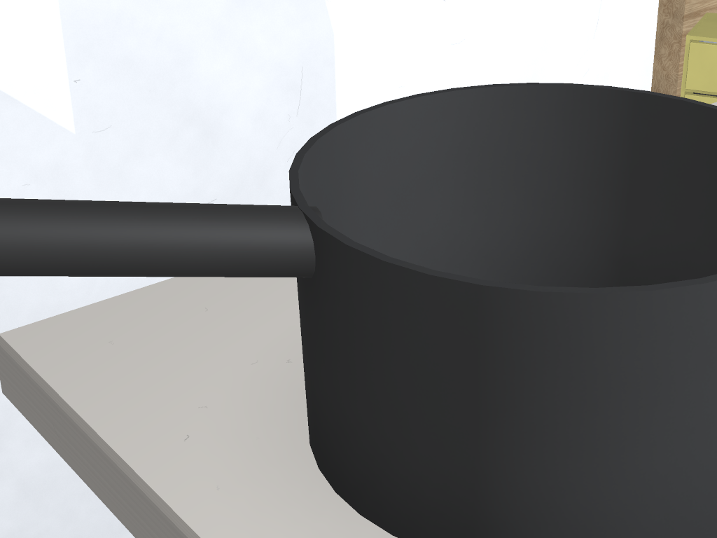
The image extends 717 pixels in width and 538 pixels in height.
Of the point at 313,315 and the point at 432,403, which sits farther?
the point at 313,315

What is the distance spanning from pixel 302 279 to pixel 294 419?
7.4 cm

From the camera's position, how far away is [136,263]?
353 millimetres

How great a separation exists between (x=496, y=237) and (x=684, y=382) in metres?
0.166

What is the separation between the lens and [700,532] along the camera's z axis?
369 mm

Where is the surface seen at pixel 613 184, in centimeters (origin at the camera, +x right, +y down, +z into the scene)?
(9.7, -3.2, 47.9)

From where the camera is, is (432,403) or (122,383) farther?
(122,383)

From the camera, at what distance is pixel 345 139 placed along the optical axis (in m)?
0.442

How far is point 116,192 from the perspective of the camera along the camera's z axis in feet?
2.902

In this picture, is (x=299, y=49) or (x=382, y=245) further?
(x=299, y=49)

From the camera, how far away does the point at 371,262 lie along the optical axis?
345 mm

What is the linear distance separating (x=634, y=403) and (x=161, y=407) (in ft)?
0.608

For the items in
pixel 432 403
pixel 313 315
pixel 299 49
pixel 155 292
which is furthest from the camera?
pixel 299 49

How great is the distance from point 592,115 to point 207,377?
0.175 metres

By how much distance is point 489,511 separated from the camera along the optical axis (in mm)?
361

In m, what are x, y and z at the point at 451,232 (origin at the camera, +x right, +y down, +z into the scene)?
(0.037, -0.014, 0.491)

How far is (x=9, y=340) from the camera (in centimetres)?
49.9

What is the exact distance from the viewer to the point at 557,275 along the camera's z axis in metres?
0.503

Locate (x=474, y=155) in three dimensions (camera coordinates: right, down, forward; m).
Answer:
(0.044, -0.043, 0.480)

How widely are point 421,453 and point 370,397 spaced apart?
22 millimetres

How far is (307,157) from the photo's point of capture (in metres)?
0.416

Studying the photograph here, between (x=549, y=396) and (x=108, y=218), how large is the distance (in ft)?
0.428

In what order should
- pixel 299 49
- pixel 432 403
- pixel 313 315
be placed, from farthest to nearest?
pixel 299 49 > pixel 313 315 > pixel 432 403
